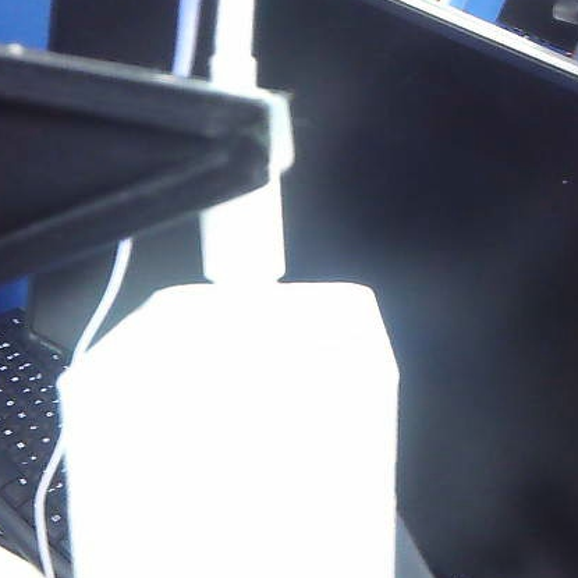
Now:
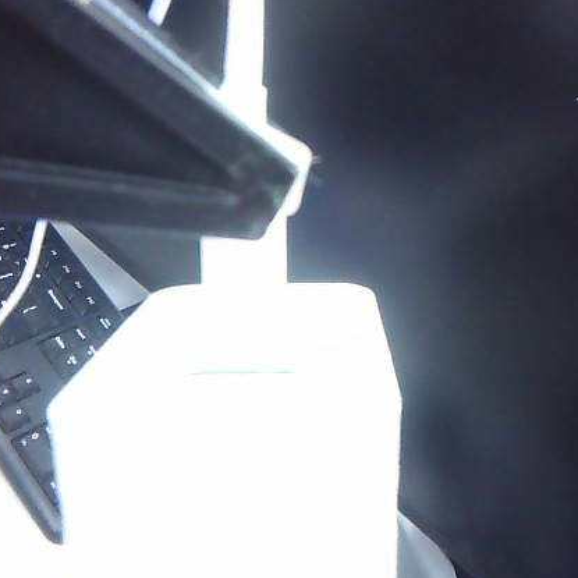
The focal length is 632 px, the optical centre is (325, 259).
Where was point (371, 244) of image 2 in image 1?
[406, 347]
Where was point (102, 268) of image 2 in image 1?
hidden
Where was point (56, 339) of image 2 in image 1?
hidden
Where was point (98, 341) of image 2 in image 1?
hidden
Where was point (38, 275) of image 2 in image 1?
hidden
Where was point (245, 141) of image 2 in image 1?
moved
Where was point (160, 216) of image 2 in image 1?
moved
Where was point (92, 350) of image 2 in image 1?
hidden
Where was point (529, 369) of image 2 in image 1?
out of view
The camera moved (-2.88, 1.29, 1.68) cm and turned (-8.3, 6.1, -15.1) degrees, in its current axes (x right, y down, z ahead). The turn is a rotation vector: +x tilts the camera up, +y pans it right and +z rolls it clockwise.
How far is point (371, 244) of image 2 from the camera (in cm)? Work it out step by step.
Match in image 1: (406, 347)
Lens distortion: small
With the camera's turn undone = (406, 347) rotated by (8.3, -6.1, 15.1) degrees = (325, 265)
Parallax in x = 325 - 371 = -46 px
Pixels from centre = 325 - 325 = 0 px
Depth = (focal length · move right - pixels from centre · move ahead) / parallax = (632 · (-2.88) - 0 · 1.68) / (-46) = (-1820.16 - 0) / (-46) = -1820.16 / (-46) = 39.6 cm
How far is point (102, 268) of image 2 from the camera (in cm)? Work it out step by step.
Match in image 1: hidden, so can't triangulate
Depth ≈ 66.0 cm
